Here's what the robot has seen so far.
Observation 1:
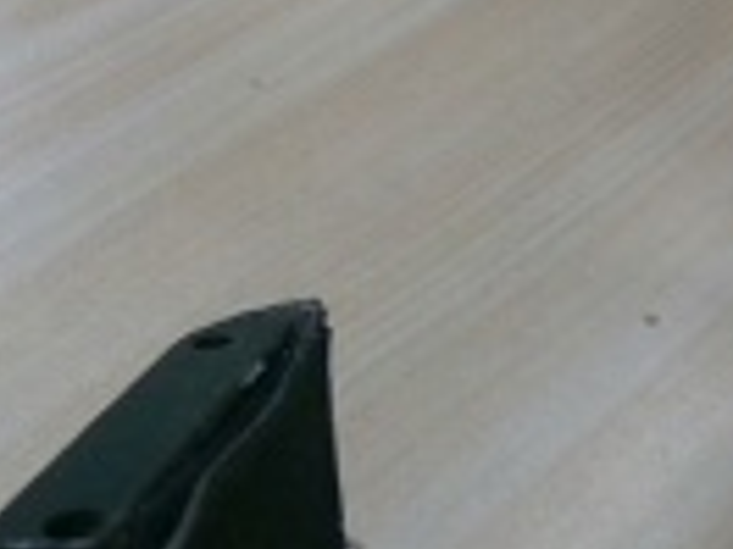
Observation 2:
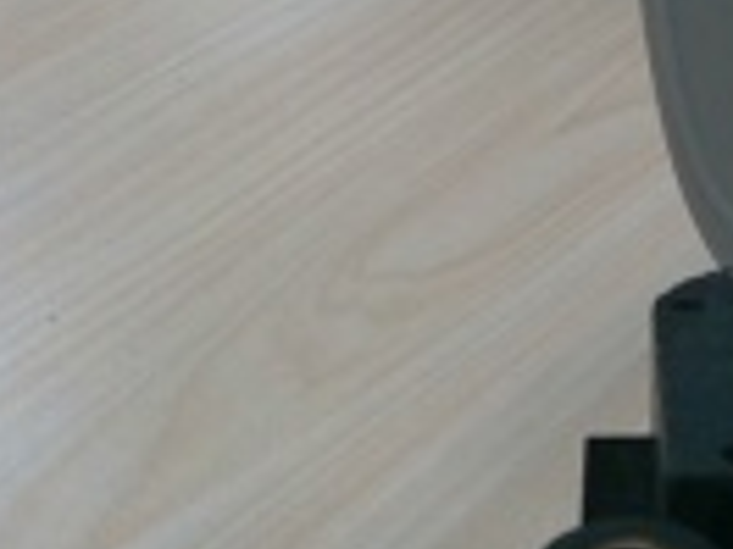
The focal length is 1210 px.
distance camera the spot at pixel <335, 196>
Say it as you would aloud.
twelve inches

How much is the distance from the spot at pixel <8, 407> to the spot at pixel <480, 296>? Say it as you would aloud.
four inches

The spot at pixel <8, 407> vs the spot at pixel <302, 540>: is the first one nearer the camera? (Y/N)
N

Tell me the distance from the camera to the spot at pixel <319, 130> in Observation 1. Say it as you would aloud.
eight inches

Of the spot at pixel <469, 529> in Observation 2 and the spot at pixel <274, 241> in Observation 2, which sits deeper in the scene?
the spot at pixel <274, 241> in Observation 2

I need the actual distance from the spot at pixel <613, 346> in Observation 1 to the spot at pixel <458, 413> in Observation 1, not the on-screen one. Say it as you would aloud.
one inch

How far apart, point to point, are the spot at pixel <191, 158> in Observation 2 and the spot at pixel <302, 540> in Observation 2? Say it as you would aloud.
five inches

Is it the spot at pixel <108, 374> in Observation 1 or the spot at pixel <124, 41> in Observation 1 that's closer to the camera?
the spot at pixel <108, 374> in Observation 1

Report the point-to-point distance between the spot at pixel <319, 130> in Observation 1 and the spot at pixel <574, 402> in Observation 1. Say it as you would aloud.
three inches

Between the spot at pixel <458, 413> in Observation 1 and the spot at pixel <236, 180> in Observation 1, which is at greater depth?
the spot at pixel <236, 180> in Observation 1

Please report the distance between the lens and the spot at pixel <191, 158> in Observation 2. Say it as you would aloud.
thirteen inches

